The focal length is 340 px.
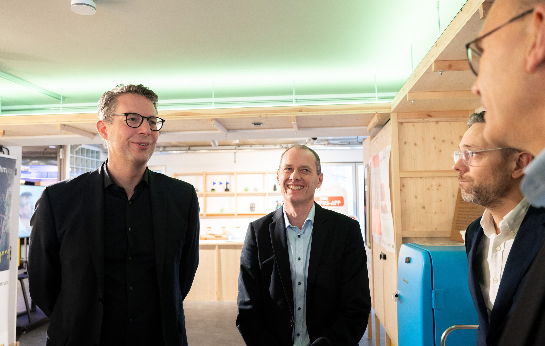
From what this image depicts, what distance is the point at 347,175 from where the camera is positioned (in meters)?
10.6

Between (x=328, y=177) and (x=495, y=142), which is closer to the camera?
(x=495, y=142)

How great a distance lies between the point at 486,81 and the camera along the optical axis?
0.63 meters

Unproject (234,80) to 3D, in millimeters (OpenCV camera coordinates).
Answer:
(-463, -1129, 4141)

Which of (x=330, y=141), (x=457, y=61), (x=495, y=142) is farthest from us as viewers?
(x=330, y=141)

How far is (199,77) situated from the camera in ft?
13.3

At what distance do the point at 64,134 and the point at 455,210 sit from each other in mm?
4414

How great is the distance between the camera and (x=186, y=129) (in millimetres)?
4105

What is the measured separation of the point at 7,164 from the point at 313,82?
12.6 ft

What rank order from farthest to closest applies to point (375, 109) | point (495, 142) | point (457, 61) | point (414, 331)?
point (375, 109) → point (414, 331) → point (457, 61) → point (495, 142)

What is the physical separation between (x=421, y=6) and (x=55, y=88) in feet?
14.0

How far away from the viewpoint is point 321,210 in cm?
196

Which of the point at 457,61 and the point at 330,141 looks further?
the point at 330,141

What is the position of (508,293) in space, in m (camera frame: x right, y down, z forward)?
(0.88, 0.45, 1.27)

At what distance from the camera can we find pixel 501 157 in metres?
1.55

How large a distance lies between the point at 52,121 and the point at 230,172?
710 centimetres

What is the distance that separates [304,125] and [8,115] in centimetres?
327

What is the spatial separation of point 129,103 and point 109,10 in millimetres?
1417

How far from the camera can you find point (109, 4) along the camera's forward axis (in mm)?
2484

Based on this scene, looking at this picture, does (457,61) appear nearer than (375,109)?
Yes

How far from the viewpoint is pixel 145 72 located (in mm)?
3848

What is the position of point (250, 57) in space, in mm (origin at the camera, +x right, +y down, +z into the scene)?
(-226, -1192, 3516)

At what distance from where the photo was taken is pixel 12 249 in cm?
425
